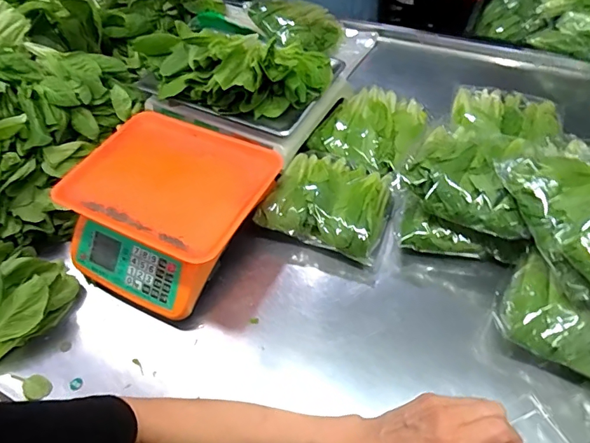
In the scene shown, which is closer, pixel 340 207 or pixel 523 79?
pixel 340 207

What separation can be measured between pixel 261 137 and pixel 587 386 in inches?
22.87

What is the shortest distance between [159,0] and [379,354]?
1027mm

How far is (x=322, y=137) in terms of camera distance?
82.0 cm

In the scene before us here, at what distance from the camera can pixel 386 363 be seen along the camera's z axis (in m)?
0.606

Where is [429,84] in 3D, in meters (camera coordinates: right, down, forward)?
(0.302, -0.308, 0.993)

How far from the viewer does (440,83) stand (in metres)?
0.991

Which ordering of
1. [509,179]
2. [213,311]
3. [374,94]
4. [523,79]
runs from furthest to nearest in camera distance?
[523,79]
[374,94]
[213,311]
[509,179]

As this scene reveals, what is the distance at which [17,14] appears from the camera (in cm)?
85.2

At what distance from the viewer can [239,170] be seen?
2.240 ft

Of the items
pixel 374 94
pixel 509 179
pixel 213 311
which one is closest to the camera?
pixel 509 179

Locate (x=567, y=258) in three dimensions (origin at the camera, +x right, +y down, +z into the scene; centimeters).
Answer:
(31.9, 4.4, 52.3)

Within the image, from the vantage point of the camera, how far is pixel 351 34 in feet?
3.510

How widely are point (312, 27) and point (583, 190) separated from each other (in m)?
0.676

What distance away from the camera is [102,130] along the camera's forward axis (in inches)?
32.13

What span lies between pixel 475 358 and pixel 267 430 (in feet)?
1.203

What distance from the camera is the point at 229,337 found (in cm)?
62.1

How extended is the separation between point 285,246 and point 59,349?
0.368m

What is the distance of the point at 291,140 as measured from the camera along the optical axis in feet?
2.514

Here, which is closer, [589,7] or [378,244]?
[378,244]

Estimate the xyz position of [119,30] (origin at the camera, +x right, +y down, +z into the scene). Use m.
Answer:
(-0.382, -0.415, 0.943)

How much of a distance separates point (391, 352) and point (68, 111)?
0.682 metres

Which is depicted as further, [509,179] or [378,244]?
[378,244]
